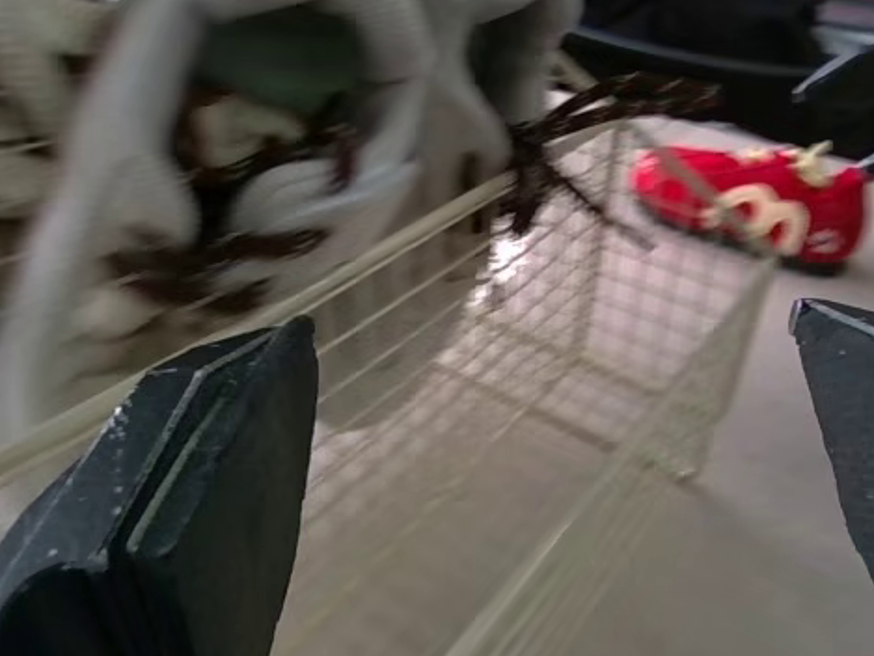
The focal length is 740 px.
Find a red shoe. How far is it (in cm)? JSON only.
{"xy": [804, 207], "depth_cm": 47.4}
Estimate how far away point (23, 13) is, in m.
0.14
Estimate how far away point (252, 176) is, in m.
0.16
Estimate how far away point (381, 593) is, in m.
0.24
